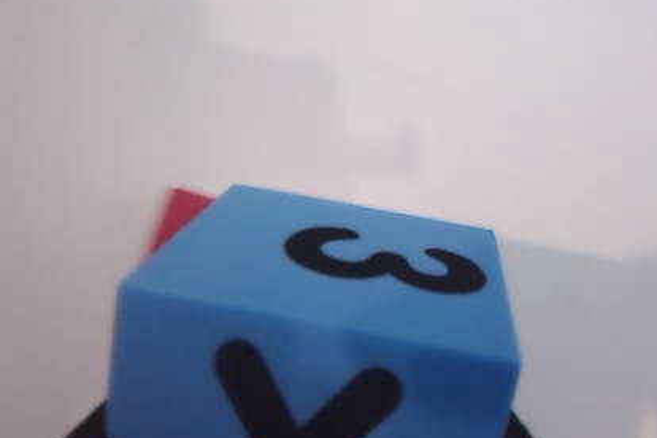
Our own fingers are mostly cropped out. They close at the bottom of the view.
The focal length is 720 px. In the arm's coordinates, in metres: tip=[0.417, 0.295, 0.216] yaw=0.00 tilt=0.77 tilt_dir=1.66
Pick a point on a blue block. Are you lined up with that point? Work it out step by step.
Blue block: at (313, 365)
Where the gripper would land if lowered straight down: (309, 421)
Offset right in the image ≈ 0.001 m
Offset up in the image ≈ 0.008 m
Image right, in the arm's axes = (cos(yaw), sin(yaw)) = (cos(0.00), sin(0.00)) = (1.000, 0.000)
Image up, in the arm's axes = (-sin(yaw), cos(yaw)) = (0.000, 1.000)
Move = offset right * image right + offset up * image up = 0.001 * (1.000, 0.000) + 0.008 * (0.000, 1.000) = (0.001, 0.008) m
New position = tip + move = (0.417, 0.295) + (0.001, 0.008) = (0.418, 0.303) m
Distance to move = sqrt(0.001^2 + 0.008^2) = 0.008 m
Lined up (within 0.02 m)? 0.008 < 0.02, so yes
